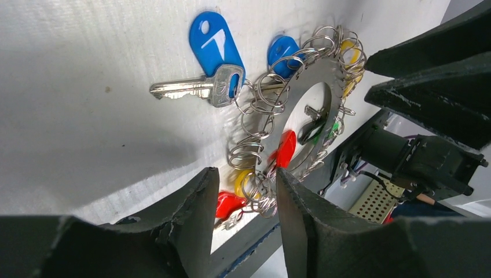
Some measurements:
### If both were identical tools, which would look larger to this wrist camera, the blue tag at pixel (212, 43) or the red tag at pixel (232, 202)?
The blue tag

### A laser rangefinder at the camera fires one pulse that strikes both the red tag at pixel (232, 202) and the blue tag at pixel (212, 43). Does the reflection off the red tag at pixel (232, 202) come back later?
Yes

